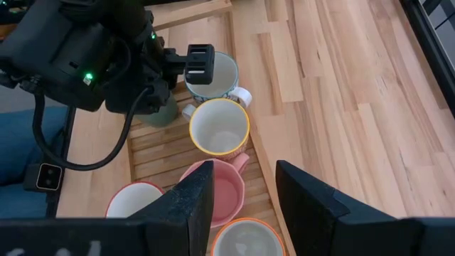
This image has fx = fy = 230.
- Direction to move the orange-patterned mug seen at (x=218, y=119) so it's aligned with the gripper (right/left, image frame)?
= right
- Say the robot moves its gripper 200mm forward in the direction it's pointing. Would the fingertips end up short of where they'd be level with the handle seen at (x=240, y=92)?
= Yep
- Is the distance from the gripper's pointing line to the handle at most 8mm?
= Nope
